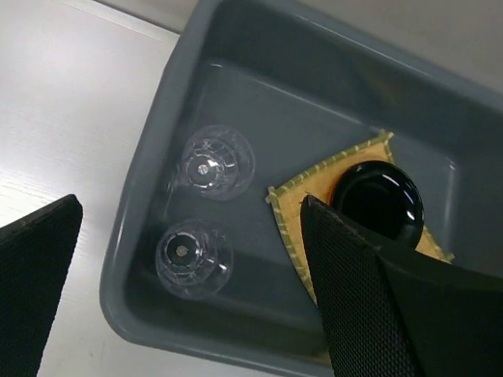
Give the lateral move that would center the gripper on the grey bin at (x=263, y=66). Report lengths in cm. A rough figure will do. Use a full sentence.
The lateral move that lines the hand up with the grey bin at (x=263, y=66) is 8 centimetres to the right.
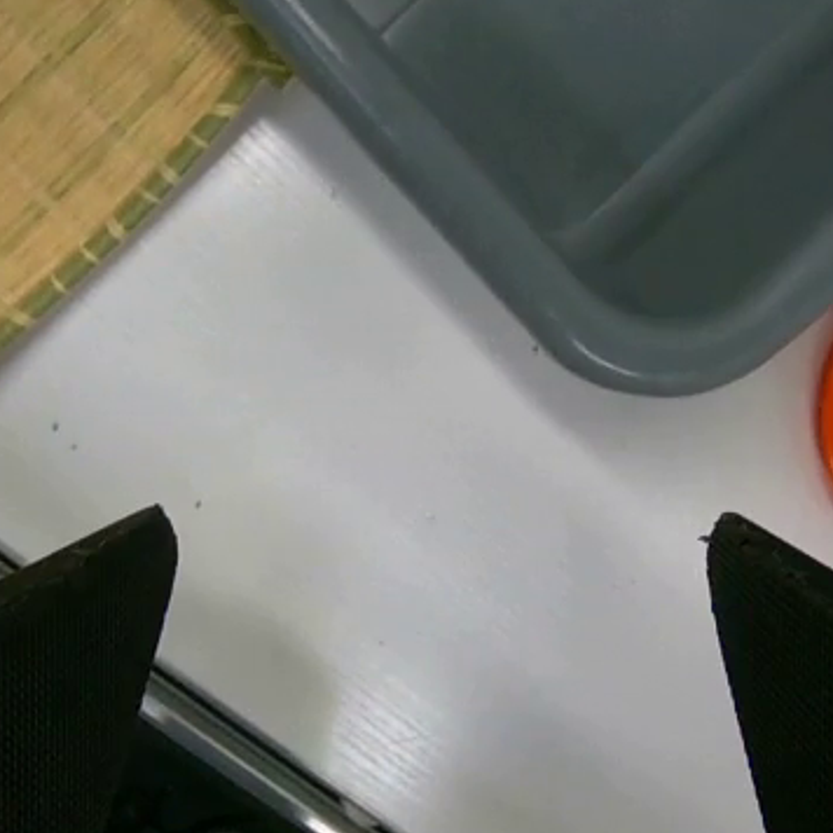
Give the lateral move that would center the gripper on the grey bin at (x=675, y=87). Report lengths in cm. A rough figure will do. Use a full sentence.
The lateral move that lines the hand up with the grey bin at (x=675, y=87) is 9 centimetres to the right.
